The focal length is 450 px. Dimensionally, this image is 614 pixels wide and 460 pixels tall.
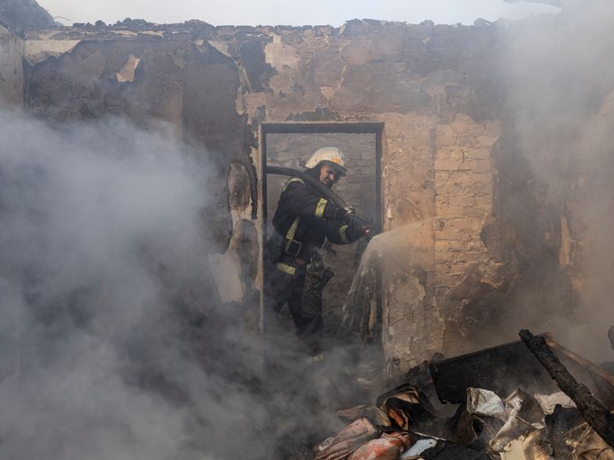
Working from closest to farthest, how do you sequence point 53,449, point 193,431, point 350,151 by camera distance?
point 53,449 < point 193,431 < point 350,151

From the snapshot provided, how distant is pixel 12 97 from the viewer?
4.83 m

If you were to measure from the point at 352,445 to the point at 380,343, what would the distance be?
2.02m

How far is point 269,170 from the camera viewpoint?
6292 millimetres

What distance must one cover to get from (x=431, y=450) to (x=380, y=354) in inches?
88.8

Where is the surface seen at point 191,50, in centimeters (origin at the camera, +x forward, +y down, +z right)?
(517, -206, -133)

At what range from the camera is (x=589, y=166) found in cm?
480

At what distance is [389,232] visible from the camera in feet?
17.2

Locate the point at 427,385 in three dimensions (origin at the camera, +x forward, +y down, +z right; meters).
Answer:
(4.58, 1.58, 1.23)

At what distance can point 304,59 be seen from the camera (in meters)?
5.22

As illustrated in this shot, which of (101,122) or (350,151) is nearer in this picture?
(101,122)

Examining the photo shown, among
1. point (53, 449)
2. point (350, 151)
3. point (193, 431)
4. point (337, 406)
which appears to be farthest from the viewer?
point (350, 151)

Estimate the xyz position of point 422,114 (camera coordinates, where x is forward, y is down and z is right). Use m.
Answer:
(5.22, -1.34, 1.34)

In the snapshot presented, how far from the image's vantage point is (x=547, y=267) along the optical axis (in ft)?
17.1

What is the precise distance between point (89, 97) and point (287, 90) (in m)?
2.22

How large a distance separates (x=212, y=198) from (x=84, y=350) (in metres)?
2.04

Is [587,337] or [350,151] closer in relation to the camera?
[587,337]

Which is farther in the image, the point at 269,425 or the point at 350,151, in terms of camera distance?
the point at 350,151

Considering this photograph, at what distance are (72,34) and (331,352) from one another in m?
4.88

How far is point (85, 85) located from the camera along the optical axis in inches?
200

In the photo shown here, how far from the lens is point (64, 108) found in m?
5.04

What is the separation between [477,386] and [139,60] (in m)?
4.84

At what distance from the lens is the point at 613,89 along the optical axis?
462 centimetres
